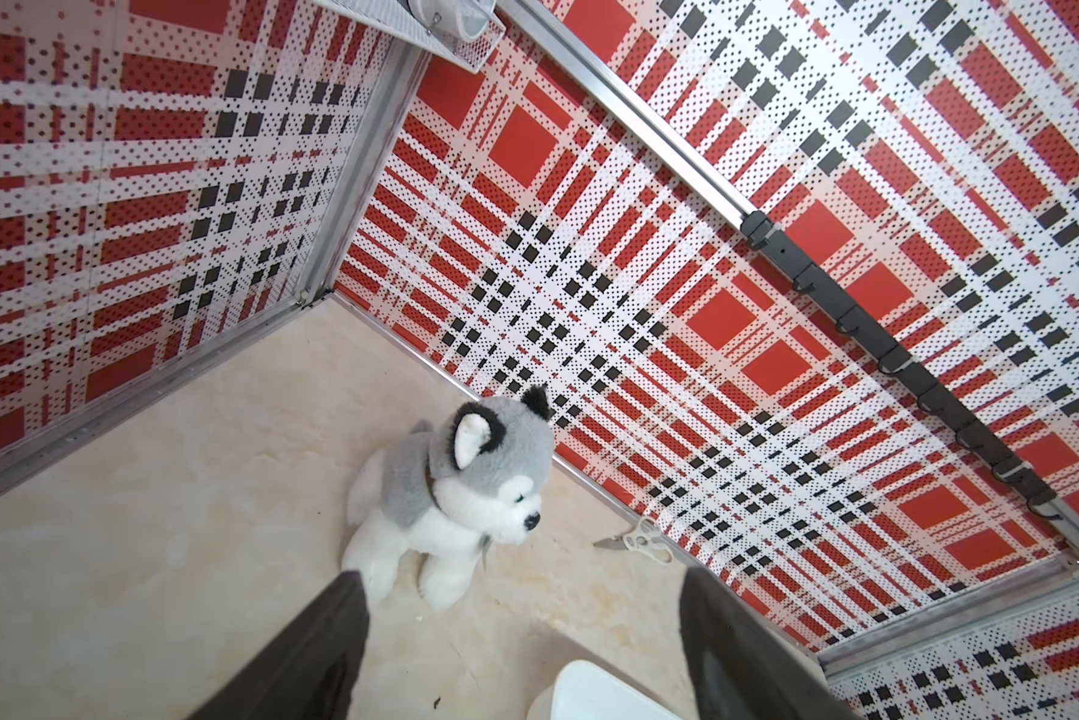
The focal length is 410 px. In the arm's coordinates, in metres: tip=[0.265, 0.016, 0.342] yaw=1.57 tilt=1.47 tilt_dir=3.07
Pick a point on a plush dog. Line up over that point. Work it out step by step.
Plush dog: pixel (462, 496)
Where the gripper would land: below the picture
Error right in the picture ≈ 0.064 m
Error up in the picture ≈ 0.165 m
Picture right, in the arm's axes = (cos(yaw), sin(yaw)) = (cos(1.57), sin(1.57)) = (0.001, 1.000)
Picture up, in the arm's axes = (-sin(yaw), cos(yaw)) = (-1.000, 0.001)
Move = error right · picture right + error up · picture up = 0.064 · (0.001, 1.000) + 0.165 · (-1.000, 0.001) = (-0.165, 0.064) m
New position = tip + move = (0.265, 0.016) + (-0.165, 0.064) = (0.100, 0.080) m
Length of the move = √((-0.165)² + 0.064²) = 0.177 m
Lined up before moving (within 0.02 m)? 0.177 ≥ 0.02, so no
